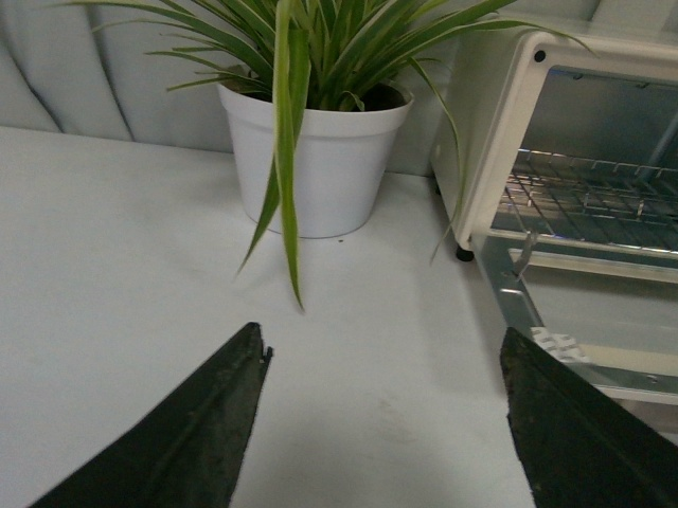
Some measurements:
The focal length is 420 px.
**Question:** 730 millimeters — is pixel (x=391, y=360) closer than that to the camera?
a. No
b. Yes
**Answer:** b. Yes

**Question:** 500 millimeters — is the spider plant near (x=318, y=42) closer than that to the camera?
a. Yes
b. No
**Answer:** a. Yes

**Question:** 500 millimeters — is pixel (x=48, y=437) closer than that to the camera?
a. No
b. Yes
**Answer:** b. Yes

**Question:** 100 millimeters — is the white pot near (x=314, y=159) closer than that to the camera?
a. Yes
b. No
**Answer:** b. No

